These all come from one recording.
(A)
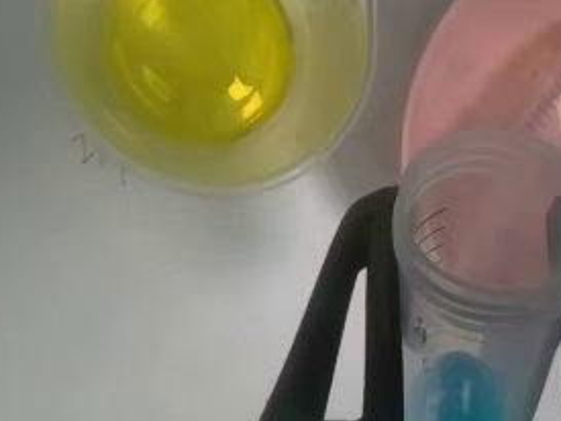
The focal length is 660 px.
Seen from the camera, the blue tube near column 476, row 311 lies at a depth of 9.8 cm.
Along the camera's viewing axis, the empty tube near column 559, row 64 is 27.8 cm out.
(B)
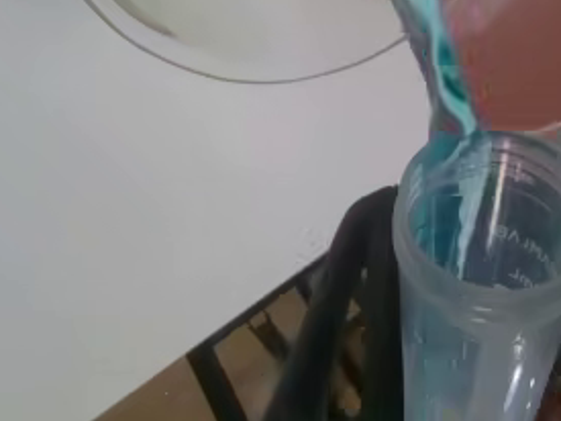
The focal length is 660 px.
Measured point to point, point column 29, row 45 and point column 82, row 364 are 20.6 cm apart.
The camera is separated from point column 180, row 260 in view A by 28.5 cm.
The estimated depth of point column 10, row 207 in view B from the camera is 27.0 cm.
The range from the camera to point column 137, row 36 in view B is 23.4 cm.
